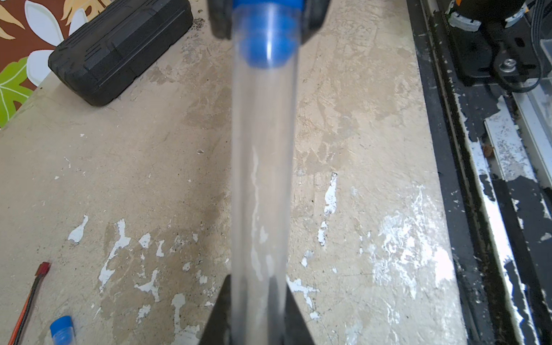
Input: Point (447,264) is how far from the camera? Use a full sentence.
Output: As far as I can tell, point (447,264) is 20.7 cm from the camera.
Input: what is distance between point (70,21) and point (447,264)
Tell me briefly.
Output: Straight-line distance, point (70,21) to point (447,264): 82.5 cm.
Input: Is point (544,153) set back farther from the camera than point (70,21)?
Output: no
Input: Estimate the distance that separates point (378,106) and point (544,153). Tell me briefly.
Output: From point (378,106) to point (544,153) it is 13.6 cm.
Input: How far is point (378,106) from where the picture was taken? Tell me briefly.
Output: The distance from the camera to point (378,106) is 28.4 cm.
